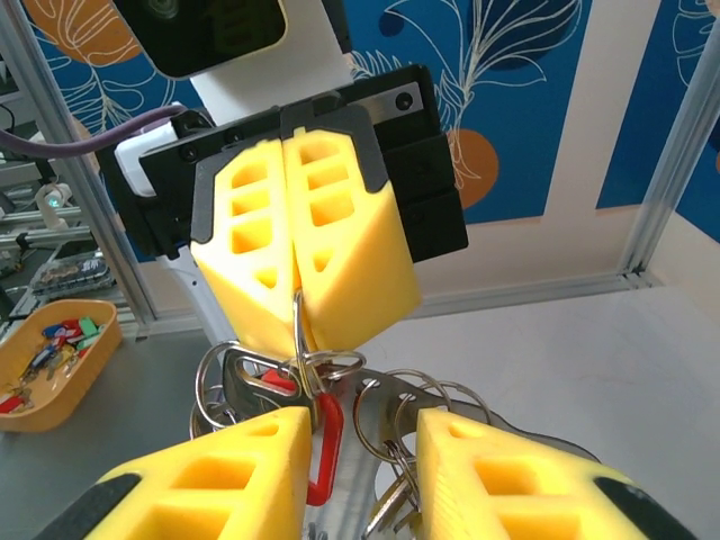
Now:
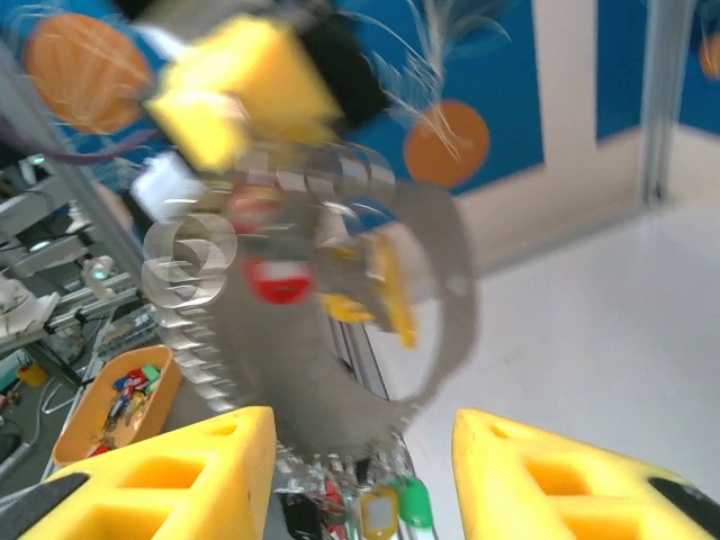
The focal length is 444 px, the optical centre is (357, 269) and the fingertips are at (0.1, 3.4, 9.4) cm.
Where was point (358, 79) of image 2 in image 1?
[435, 190]
